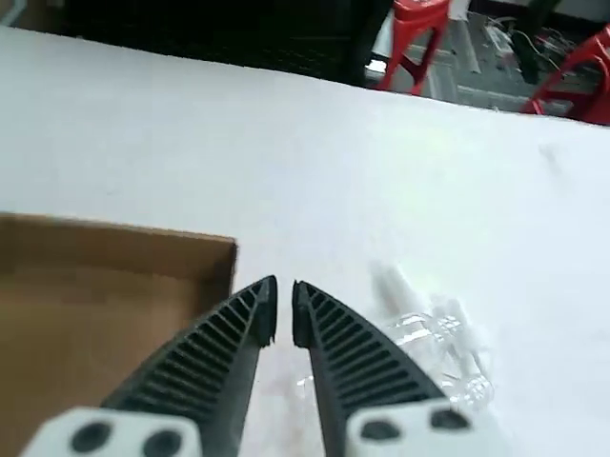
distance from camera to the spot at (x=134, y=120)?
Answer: 45.9 cm.
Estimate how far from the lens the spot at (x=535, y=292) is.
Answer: 39.9 cm.
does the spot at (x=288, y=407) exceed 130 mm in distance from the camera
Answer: Yes.
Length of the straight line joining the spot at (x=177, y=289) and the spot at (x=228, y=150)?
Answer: 17.8 cm.
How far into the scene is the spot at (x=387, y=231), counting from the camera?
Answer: 41.7 cm.
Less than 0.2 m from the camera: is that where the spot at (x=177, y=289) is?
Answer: No.
